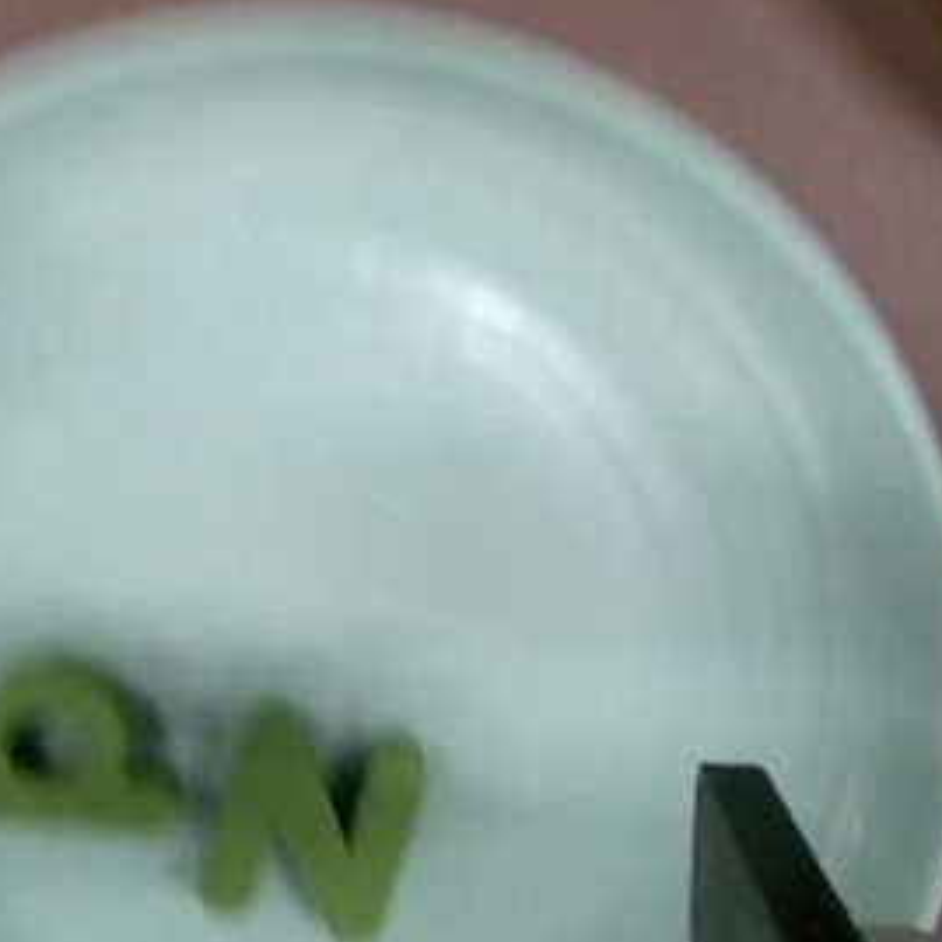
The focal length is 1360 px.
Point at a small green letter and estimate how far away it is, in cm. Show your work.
Pixel: (47, 751)
Edges: (71, 820), (83, 667)
Size in pixels = √((83 - 71)² + (820 - 667)²) = 153 px
True size ≈ 2.2 cm
Distance from the camera = focal length · true size / size in pixels = 1360 · 2.2 / 153 = 19.6 cm
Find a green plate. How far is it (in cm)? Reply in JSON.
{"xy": [327, 358], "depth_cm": 20.0}
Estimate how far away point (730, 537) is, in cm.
20.5
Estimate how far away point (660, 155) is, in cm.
19.1
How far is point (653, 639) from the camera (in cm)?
20.7
